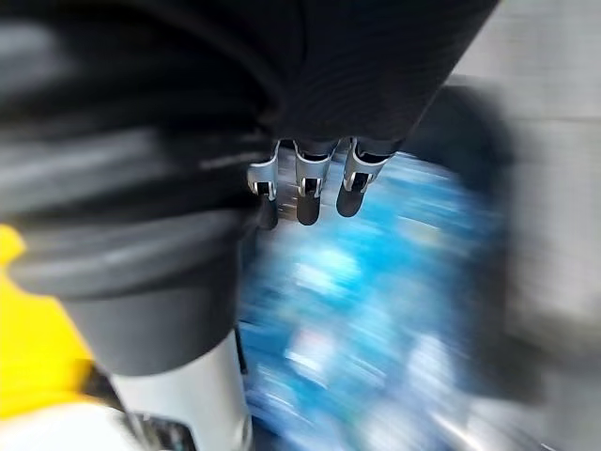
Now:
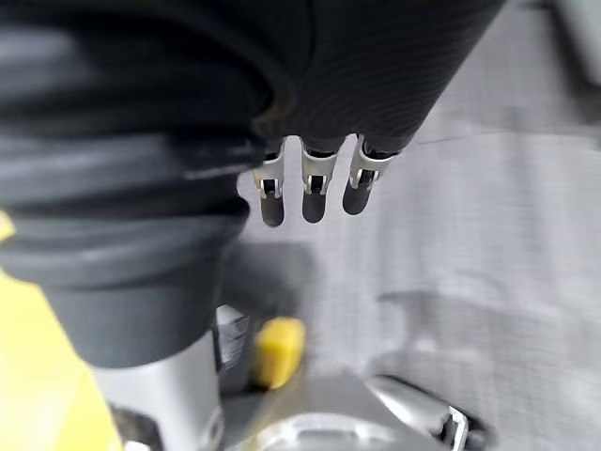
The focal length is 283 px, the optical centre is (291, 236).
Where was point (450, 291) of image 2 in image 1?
out of view
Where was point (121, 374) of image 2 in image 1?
on the gripper
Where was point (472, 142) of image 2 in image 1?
out of view
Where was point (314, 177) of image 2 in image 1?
on the gripper
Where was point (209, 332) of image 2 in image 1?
on the gripper
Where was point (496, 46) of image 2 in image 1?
out of view
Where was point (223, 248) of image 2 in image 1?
on the gripper
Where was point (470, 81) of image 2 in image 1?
out of view
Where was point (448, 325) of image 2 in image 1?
out of view
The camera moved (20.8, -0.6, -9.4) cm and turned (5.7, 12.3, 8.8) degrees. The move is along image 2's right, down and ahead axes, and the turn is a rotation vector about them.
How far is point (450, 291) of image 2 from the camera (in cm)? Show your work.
Match in image 1: out of view, so can't triangulate
Depth ≈ 50.6 cm
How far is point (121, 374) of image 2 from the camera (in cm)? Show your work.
Match in image 1: it moves with the camera, so can't triangulate
Depth ≈ 6.0 cm
